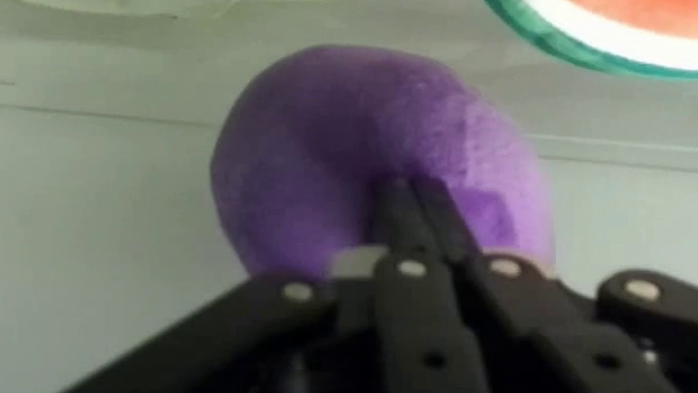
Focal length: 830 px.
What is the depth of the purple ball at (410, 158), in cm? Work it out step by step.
Actual size ≈ 7.0 cm
Edge pixels: (211, 168), (533, 152)
Size in the image = sqrt((533 - 211)^2 + (168 - 152)^2) = 322 px
Depth = focal length * actual size / size in the image = 830 * 7.0 / 322 = 18.0 cm
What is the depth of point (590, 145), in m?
0.299
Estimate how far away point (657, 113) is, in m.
0.307
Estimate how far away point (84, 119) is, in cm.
29.9
